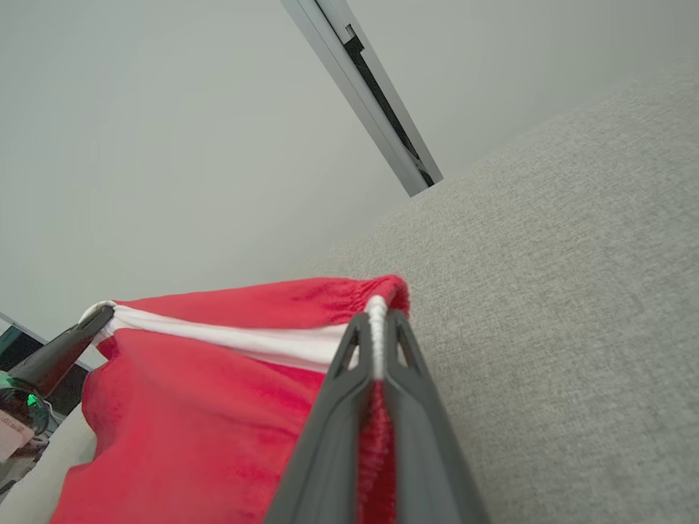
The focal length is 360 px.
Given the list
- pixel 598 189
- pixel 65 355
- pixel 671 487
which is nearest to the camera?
pixel 671 487

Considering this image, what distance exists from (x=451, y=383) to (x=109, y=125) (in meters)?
0.700

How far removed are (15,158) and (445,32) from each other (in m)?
0.745

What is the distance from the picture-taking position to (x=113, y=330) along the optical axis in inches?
11.16

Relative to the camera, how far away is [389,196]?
0.633 metres

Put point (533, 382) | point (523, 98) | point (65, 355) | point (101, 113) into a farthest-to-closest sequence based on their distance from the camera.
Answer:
point (101, 113) → point (523, 98) → point (65, 355) → point (533, 382)

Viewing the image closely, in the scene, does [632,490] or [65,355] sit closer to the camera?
[632,490]

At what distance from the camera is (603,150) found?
0.202 meters

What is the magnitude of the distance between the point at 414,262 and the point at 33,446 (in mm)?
278

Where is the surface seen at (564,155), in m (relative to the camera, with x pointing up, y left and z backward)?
(0.068, -0.135, -0.223)

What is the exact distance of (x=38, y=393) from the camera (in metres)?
0.256

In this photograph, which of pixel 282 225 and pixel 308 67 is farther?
pixel 282 225

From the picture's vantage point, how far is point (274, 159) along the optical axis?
2.040ft

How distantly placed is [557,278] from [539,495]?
0.089 metres

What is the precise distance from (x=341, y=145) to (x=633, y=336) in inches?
21.21

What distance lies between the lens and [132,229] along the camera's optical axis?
72.5 centimetres

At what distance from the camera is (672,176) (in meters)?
0.155

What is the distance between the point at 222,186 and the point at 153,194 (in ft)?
0.434

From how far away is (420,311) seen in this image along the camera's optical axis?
18.8 centimetres

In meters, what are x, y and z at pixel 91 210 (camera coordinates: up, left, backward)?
(0.096, 0.485, -0.710)

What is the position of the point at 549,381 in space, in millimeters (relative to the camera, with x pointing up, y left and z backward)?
(-42, -71, -120)

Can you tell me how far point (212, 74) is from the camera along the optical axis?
0.565 metres

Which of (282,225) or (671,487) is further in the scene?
(282,225)
